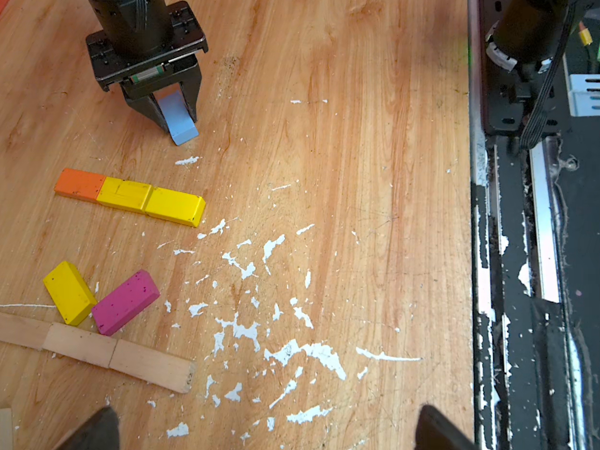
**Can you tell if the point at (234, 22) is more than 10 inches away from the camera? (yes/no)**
yes

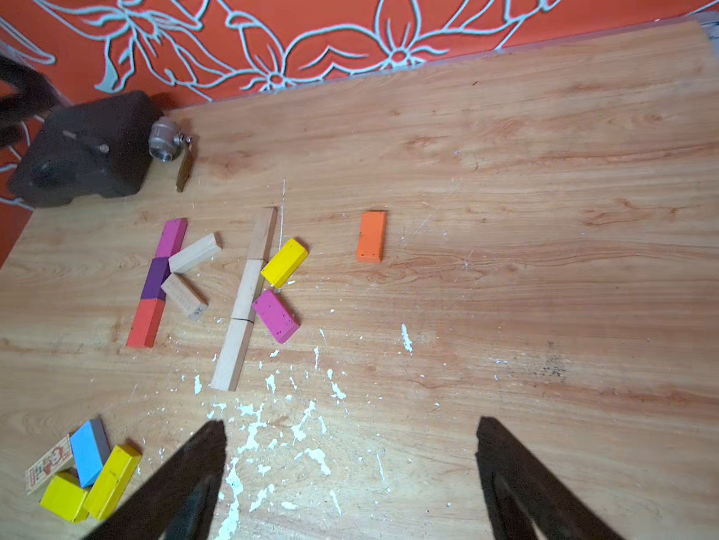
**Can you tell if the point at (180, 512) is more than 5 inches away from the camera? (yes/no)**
no

